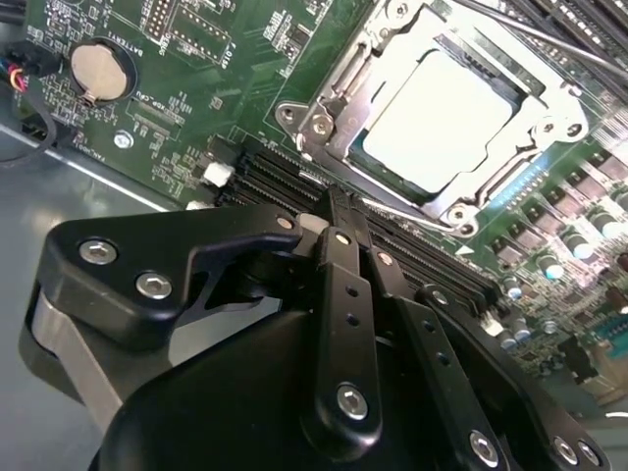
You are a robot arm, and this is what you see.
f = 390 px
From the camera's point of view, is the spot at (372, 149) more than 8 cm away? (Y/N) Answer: Y
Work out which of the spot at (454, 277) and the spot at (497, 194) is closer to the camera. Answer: The spot at (497, 194) is closer.
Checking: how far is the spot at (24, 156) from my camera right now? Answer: Depth: 13.8 cm.
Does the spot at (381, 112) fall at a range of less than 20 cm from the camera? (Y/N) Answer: Y
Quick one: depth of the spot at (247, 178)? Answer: 16.1 cm.
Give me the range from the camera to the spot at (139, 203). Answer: Roughly 16.8 cm from the viewpoint.
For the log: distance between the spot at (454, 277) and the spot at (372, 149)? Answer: I get 8.2 cm.
